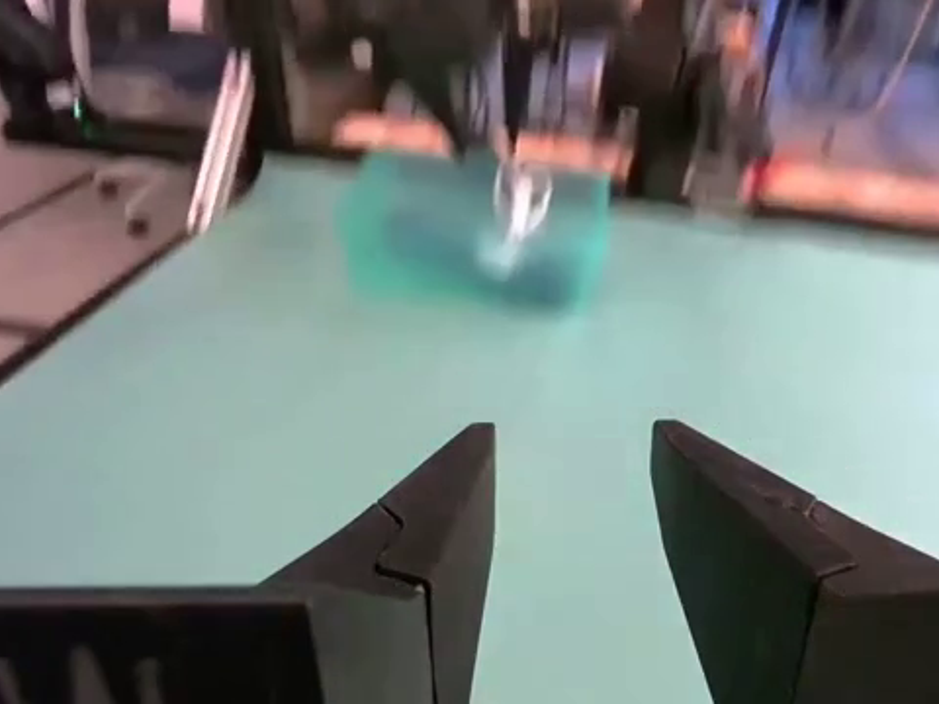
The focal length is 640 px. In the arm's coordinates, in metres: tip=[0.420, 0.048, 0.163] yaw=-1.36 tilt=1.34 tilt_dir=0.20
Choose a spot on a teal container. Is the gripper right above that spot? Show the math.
Teal container: at (421, 223)
Spot straight below the gripper: below the picture
Offset right in the picture ≈ -0.075 m
Offset up in the picture ≈ 0.309 m
Picture right, in the arm's axes = (cos(yaw), sin(yaw)) = (cos(-1.36), sin(-1.36)) = (0.209, -0.978)
Picture up, in the arm's axes = (-sin(yaw), cos(yaw)) = (0.978, 0.209)
Move = offset right · picture right + offset up · picture up = -0.075 · (0.209, -0.978) + 0.309 · (0.978, 0.209) = (0.287, 0.138) m
Target = tip + move = (0.420, 0.048) + (0.287, 0.138) = (0.707, 0.186) m
Distance to move = √(0.287² + 0.138²) = 0.318 m
Lined up (within 0.02 m)? 0.318 ≥ 0.02, so no
